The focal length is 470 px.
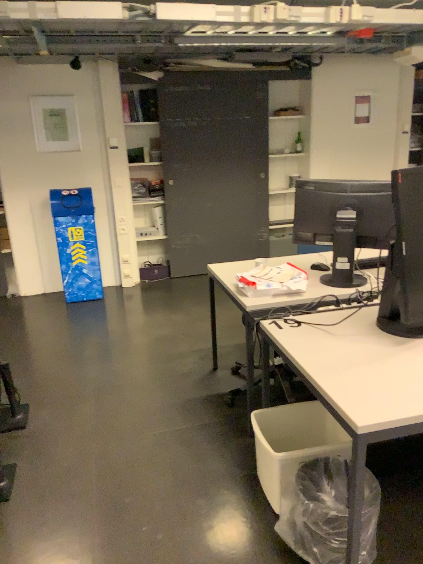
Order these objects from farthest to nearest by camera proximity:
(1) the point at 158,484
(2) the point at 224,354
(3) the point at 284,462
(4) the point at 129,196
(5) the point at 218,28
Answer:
(4) the point at 129,196 > (2) the point at 224,354 > (5) the point at 218,28 > (1) the point at 158,484 > (3) the point at 284,462

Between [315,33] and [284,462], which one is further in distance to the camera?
[315,33]

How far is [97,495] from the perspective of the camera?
81.3 inches

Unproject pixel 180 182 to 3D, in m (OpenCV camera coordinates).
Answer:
(-0.32, -0.98, 4.93)

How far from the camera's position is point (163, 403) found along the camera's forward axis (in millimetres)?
2764

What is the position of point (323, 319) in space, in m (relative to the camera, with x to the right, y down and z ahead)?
(0.49, 0.19, 2.02)

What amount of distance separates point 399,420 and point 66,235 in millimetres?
3755

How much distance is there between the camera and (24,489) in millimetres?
2133

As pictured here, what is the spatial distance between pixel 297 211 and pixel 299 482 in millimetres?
1372

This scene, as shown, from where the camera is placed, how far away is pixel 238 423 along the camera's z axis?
8.36ft

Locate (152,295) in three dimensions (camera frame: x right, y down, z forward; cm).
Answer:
(-59, 20, 469)

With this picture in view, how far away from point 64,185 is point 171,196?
1.09 m

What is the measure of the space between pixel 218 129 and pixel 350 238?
2934 millimetres

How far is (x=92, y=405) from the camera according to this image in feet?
9.09

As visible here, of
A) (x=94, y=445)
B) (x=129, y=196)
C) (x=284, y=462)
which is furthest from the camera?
(x=129, y=196)

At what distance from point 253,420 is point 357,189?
1.26m

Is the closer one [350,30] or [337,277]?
[337,277]

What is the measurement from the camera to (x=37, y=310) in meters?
4.35

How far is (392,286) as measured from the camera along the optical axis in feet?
5.84

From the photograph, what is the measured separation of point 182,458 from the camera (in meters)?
2.28

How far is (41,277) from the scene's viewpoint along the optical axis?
482 cm

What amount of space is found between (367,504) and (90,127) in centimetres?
408

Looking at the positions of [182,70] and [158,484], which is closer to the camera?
[158,484]
